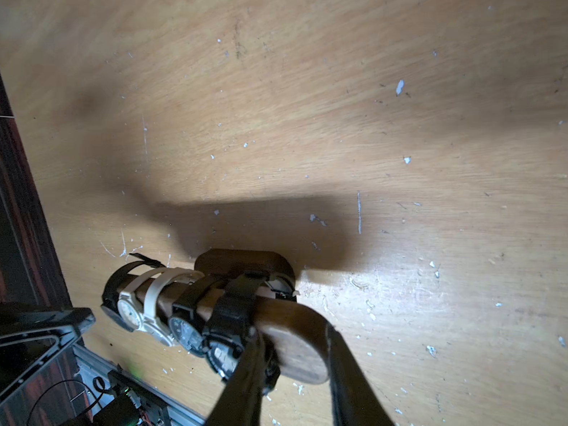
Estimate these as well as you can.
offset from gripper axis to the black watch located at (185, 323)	left by 7 centimeters, down by 6 centimeters
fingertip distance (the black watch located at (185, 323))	11 centimeters
